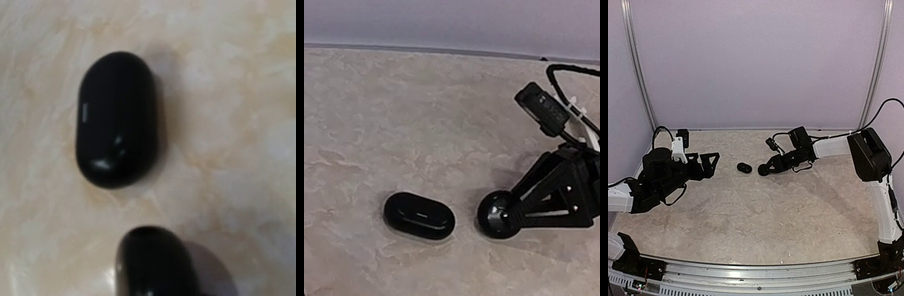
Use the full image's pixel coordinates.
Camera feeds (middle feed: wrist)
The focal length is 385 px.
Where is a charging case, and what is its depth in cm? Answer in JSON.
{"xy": [418, 214], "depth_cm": 33.4}
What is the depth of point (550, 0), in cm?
69.7
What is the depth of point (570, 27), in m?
0.77
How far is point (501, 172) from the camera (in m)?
0.45
